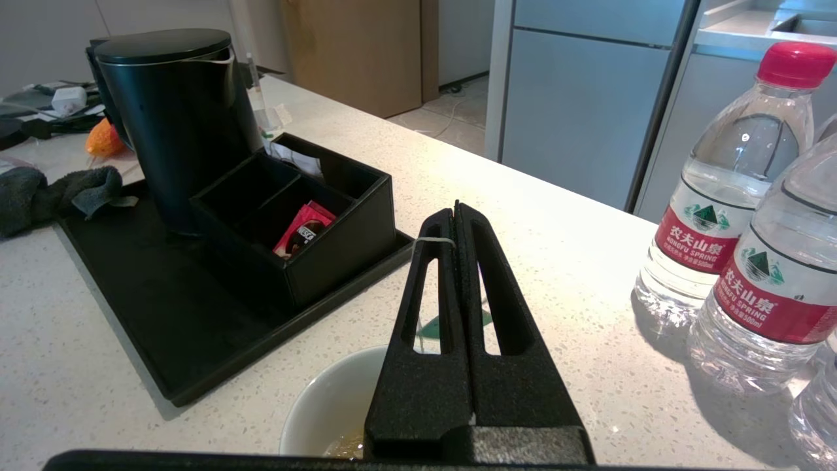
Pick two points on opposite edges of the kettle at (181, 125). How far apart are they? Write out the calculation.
Actual size ≈ 12.0 cm
Edge pixels: (130, 142), (250, 105)
Size in pixels = √((250 − 130)² + (142 − 105)²) = 126 px
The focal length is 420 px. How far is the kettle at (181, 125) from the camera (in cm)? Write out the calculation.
Depth = focal length × actual size ÷ size in pixels = 420 × 12.0 ÷ 126 = 40.0 cm
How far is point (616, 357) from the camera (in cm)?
31.8
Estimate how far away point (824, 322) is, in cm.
23.4
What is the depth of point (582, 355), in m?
0.32
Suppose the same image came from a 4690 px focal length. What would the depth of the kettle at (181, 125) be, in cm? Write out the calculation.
Depth = focal length × actual size ÷ size in pixels = 4690 × 12.0 ÷ 126 = 446.7 cm
